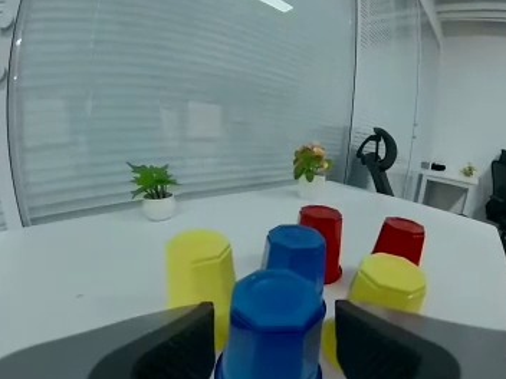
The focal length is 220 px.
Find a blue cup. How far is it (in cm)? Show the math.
Position in the image: (292, 247)
Edges: (265, 252), (323, 262)
Apparent size = sqrt((323 - 265)**2 + (262 - 252)**2) = 59 px
Physical size ~ 4.6 cm
Depth = focal length * physical size / apparent size = 220 * 4.6 / 59 = 17.2 cm
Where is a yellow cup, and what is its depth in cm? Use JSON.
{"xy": [199, 257], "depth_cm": 13.7}
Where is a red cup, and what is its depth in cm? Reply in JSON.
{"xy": [400, 237], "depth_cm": 20.6}
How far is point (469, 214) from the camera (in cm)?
205.9
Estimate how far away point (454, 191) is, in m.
2.457
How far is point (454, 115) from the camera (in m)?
2.169
